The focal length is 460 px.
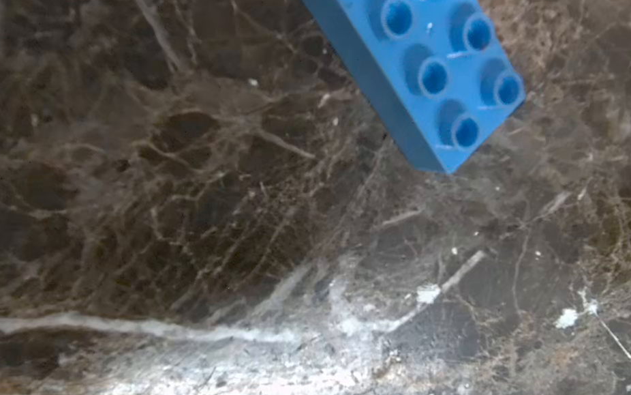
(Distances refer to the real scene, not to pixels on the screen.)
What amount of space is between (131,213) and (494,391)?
13.7cm

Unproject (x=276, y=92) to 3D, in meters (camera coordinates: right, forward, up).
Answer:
(-0.010, 0.125, 0.026)

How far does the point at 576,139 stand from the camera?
6.32 inches

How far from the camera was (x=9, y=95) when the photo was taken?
10.6cm

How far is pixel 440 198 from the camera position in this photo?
0.479 ft

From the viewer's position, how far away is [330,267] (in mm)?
136

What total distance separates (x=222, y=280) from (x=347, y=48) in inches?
2.66

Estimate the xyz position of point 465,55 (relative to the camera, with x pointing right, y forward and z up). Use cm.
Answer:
(3.9, 11.9, 3.4)

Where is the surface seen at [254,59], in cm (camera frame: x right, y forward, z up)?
(-1.6, 12.2, 3.4)

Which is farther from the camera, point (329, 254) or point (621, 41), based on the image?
point (621, 41)

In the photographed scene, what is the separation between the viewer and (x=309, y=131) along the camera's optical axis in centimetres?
13.0

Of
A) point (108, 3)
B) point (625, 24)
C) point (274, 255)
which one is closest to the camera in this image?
point (108, 3)

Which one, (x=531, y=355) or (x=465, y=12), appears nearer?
(x=465, y=12)

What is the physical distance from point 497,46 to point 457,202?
0.153 ft

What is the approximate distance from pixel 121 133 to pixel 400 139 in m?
0.075

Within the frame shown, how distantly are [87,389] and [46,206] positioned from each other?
0.046 m

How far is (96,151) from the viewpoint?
0.370ft

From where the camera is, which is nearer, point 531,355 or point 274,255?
point 274,255

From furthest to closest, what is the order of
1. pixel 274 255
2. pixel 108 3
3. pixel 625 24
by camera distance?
pixel 625 24
pixel 274 255
pixel 108 3

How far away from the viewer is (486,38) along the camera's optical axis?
117mm

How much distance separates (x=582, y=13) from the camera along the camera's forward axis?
0.508 feet

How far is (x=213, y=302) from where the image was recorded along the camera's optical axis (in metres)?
0.126

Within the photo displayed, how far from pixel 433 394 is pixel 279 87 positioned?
10.8 cm
